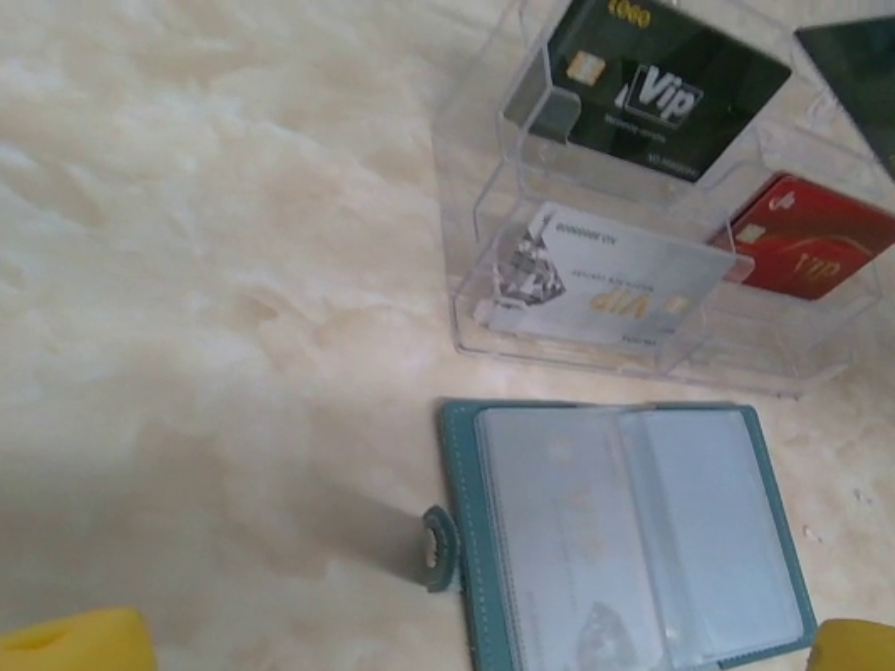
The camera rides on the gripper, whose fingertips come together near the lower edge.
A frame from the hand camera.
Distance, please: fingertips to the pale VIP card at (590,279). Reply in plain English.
The pale VIP card at (590,279) is located 17.1 cm from the end effector's fingertips.

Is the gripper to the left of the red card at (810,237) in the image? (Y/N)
Y

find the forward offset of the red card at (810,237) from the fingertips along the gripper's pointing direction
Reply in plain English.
The gripper's remaining advance to be level with the red card at (810,237) is 21.1 cm.

